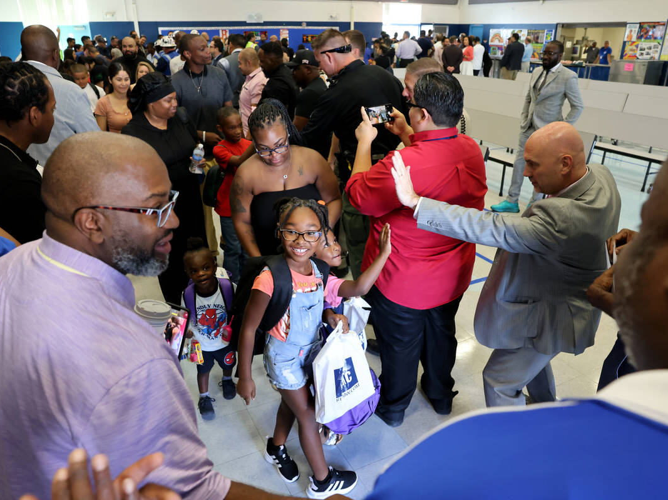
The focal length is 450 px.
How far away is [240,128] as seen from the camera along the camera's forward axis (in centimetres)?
389

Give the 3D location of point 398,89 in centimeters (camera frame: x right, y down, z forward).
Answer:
(52, -131, 368)

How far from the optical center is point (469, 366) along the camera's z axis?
10.8 ft

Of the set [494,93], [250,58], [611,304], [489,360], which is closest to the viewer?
[611,304]

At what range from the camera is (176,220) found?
52.8 inches

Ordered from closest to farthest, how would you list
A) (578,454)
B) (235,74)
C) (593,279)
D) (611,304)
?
(578,454) → (611,304) → (593,279) → (235,74)

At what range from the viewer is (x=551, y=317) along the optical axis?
6.84 ft

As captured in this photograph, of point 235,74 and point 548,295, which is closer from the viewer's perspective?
point 548,295

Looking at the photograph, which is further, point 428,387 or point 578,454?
point 428,387

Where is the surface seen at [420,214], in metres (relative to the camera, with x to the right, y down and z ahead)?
(0.40, -0.17, 2.09)

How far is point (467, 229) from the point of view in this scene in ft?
6.69

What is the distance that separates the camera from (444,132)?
2.26 m

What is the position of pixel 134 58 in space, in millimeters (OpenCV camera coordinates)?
(-3215, -3092, 7334)

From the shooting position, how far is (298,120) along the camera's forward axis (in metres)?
4.08

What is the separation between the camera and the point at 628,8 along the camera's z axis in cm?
1568

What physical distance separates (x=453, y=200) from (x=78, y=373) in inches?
74.3

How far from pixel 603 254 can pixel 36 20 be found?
22.9 meters

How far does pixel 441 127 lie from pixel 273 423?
2.00 m

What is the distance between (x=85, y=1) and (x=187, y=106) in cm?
1879

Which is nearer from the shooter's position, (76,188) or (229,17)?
(76,188)

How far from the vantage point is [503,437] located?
0.51 m

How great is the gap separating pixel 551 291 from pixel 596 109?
6.68 metres

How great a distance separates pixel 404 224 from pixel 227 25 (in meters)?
20.0
